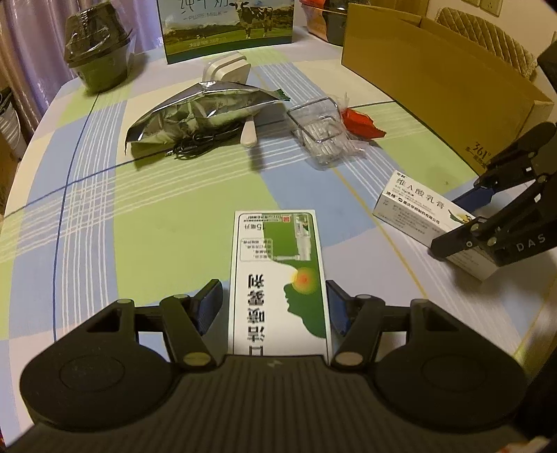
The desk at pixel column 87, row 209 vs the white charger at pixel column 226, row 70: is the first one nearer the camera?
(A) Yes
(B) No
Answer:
(A) Yes
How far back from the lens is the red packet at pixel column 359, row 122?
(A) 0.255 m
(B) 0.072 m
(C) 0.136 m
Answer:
(A) 0.255 m
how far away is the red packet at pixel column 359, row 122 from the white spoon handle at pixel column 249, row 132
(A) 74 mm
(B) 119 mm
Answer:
(B) 119 mm
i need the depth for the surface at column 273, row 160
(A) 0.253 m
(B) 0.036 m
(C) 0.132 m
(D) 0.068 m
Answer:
(A) 0.253 m
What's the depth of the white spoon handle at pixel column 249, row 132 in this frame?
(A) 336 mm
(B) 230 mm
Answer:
(B) 230 mm
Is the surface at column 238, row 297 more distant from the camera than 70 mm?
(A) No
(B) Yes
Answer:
(B) Yes
